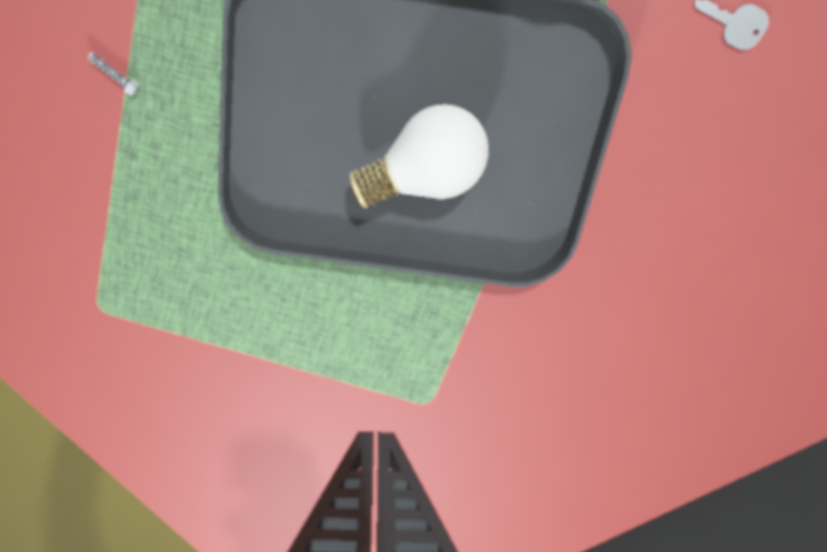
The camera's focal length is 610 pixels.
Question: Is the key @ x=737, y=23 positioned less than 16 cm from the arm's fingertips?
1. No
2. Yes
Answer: 1.

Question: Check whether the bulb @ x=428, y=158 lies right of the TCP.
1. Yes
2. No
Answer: 1.

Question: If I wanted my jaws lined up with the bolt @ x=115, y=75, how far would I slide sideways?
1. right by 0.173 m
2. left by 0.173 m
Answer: 2.

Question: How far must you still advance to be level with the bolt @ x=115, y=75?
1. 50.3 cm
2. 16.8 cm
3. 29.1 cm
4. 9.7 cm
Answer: 3.

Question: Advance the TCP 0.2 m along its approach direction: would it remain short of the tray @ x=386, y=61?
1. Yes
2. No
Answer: 1.

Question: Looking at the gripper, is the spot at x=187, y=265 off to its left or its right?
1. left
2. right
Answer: 1.

